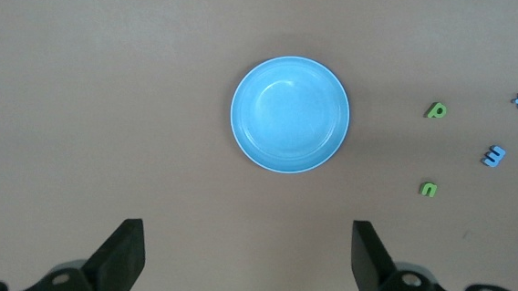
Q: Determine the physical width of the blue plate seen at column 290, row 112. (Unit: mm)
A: 201mm
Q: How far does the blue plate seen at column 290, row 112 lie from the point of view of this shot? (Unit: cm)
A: 61.3cm
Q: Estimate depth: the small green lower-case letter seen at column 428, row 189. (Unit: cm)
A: 64.1cm
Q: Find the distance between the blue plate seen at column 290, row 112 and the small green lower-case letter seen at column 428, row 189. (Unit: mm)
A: 290mm
